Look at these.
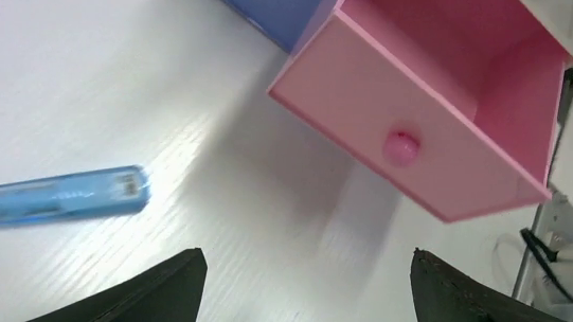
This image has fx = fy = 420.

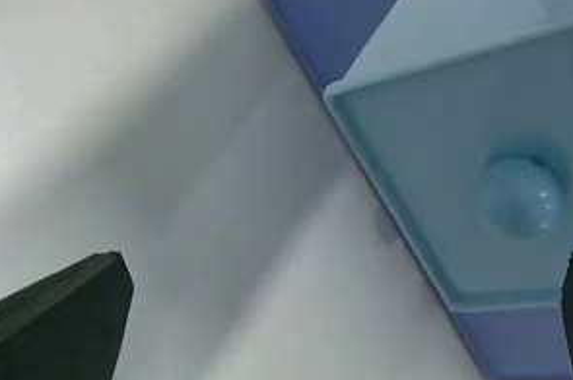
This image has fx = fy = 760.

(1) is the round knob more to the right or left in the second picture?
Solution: Right.
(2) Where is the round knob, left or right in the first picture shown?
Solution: Right.
